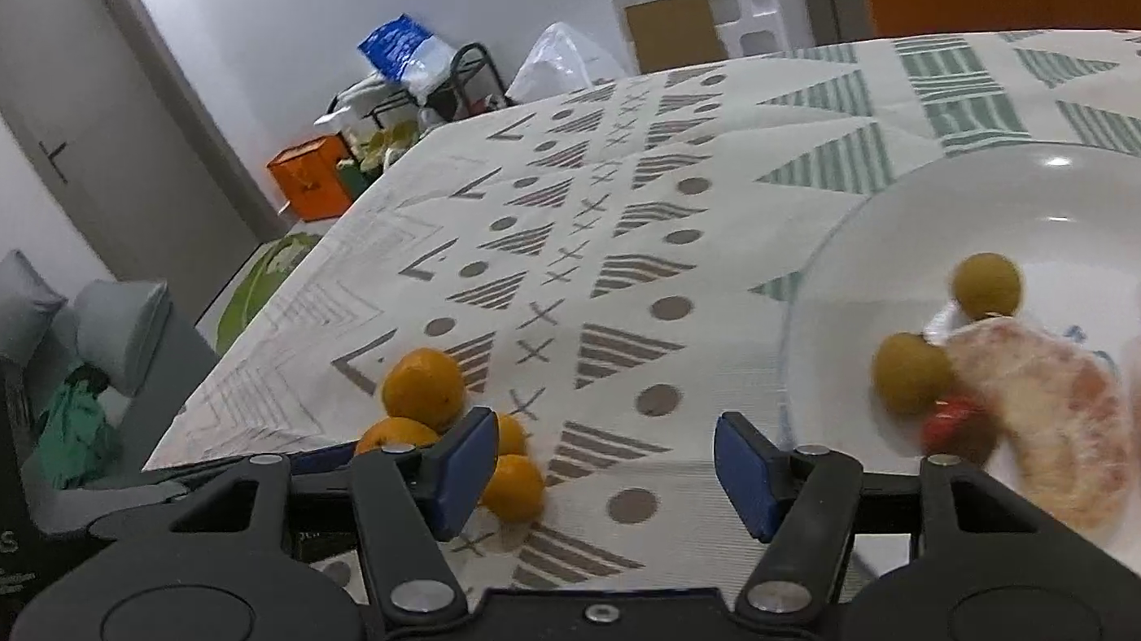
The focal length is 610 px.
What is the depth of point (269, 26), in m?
2.00
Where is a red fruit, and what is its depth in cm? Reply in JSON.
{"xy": [958, 427], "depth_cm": 15.0}
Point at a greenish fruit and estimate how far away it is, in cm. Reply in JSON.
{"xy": [985, 284], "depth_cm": 18.5}
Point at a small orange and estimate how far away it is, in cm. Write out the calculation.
Pixel: (424, 386)
Edges: (388, 373), (463, 400)
Size in the image = √((463 − 388)² + (400 − 373)²) = 80 px
Real size ≈ 3.6 cm
Depth = focal length × real size ÷ size in the image = 610 × 3.6 ÷ 80 = 27.4 cm
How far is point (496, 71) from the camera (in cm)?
187.3
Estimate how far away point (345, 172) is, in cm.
220.6
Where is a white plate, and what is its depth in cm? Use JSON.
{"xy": [1094, 225], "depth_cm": 18.6}
